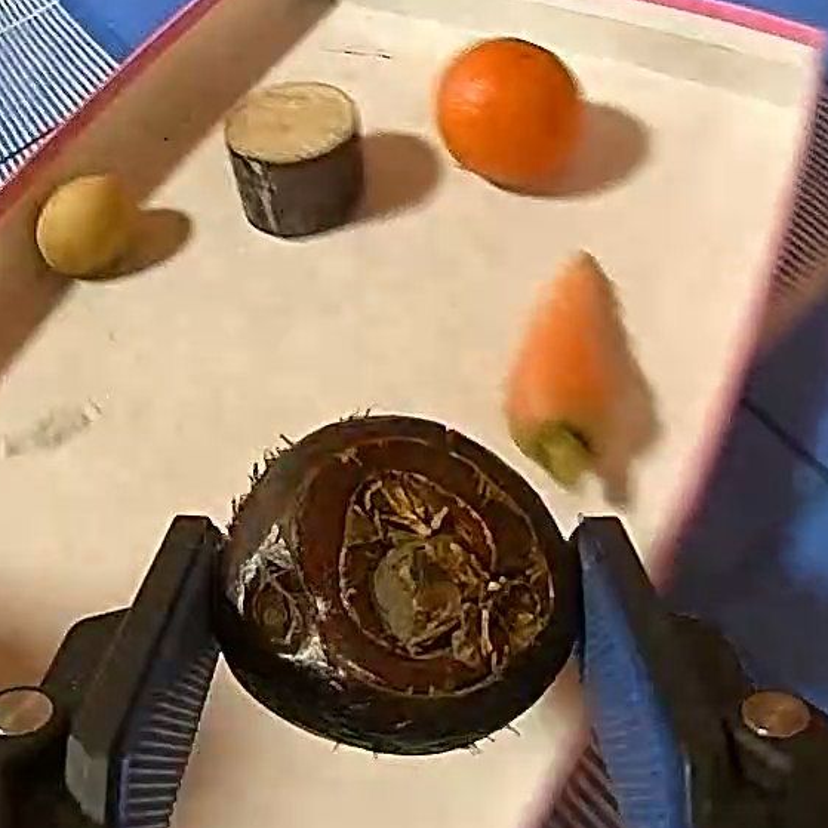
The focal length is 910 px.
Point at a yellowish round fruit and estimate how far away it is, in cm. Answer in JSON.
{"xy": [82, 225], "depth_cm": 23.1}
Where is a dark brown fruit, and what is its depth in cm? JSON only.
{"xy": [396, 588], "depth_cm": 10.3}
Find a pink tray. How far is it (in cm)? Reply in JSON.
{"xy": [770, 240], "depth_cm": 18.9}
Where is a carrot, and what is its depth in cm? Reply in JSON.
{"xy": [566, 366], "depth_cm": 18.5}
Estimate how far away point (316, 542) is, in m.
0.10
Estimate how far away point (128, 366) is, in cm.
22.4
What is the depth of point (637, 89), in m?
0.26
